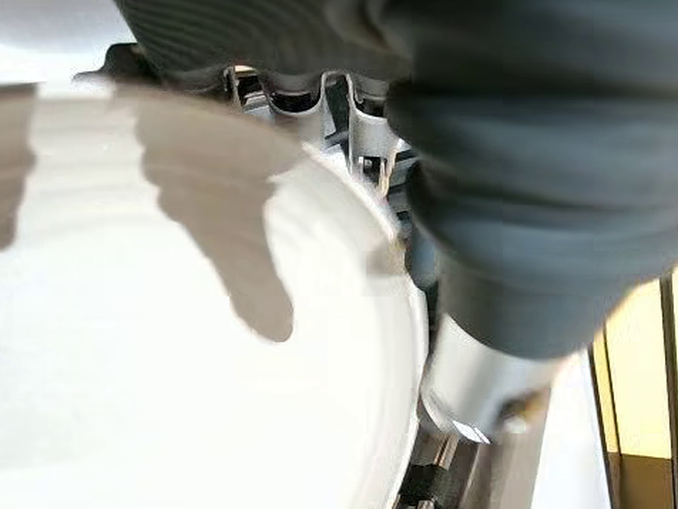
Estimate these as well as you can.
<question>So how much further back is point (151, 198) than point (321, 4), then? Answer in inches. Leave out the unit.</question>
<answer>2.3</answer>
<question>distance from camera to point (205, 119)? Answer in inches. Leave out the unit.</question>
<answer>4.4</answer>
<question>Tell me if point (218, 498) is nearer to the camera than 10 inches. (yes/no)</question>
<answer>Yes</answer>
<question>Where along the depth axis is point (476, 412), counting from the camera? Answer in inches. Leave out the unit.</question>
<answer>3.6</answer>
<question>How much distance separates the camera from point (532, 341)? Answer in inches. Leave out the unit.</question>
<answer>3.0</answer>
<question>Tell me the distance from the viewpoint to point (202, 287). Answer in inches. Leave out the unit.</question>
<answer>5.7</answer>
